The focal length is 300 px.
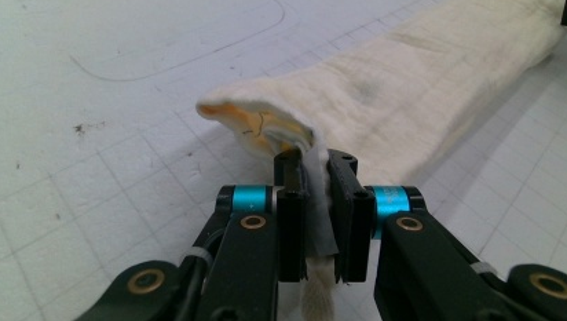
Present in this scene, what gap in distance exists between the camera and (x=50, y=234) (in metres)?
0.107

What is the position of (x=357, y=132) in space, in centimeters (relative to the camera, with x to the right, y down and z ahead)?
(3.2, -1.2, 12.9)

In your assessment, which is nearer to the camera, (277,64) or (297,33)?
(277,64)

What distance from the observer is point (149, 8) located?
7.77 inches

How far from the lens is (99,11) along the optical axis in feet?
0.617

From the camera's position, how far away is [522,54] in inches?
7.87

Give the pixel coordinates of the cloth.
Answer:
[377, 92]

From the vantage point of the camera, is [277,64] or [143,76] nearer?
[143,76]

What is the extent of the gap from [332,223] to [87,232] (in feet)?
0.296

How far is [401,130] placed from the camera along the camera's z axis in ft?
0.439

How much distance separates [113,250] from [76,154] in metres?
0.049

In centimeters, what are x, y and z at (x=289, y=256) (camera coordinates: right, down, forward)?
(0.2, 2.5, 7.9)

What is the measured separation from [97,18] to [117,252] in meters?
0.154

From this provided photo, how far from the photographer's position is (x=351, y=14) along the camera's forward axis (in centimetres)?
23.3

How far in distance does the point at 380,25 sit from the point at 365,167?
157 millimetres

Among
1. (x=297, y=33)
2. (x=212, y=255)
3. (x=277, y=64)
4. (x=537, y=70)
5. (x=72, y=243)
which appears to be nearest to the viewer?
(x=212, y=255)

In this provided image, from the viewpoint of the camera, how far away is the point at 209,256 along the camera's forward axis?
65 mm

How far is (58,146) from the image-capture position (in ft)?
0.421
